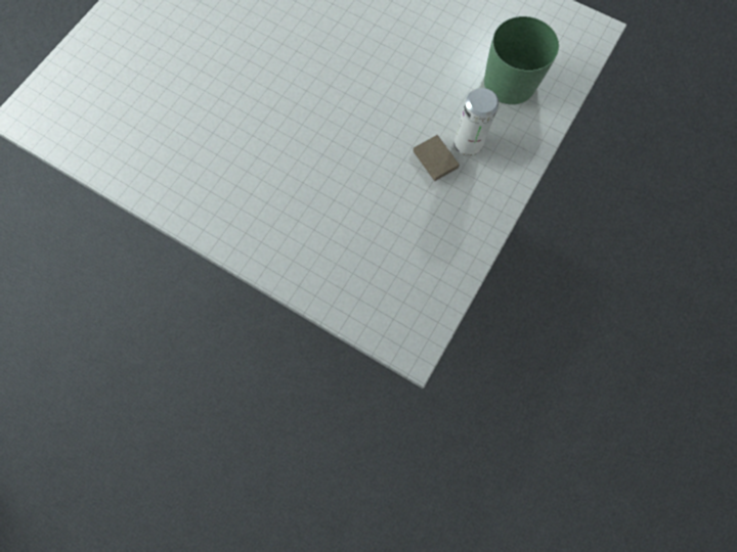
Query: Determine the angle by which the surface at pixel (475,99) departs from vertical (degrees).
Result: approx. 89 degrees
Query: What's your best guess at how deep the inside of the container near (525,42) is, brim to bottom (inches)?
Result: approx. 4.1 in
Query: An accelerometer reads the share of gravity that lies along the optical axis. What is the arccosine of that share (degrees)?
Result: approx. 17 degrees
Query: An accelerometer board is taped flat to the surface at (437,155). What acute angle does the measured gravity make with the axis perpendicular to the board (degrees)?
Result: approx. 0 degrees
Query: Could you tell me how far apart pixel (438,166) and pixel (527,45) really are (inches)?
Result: approx. 11.5 in
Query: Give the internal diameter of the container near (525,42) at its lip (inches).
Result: approx. 4.4 in
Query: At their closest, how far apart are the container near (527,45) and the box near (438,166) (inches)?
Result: approx. 5.4 in
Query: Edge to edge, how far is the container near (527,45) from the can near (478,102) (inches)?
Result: approx. 3.0 in
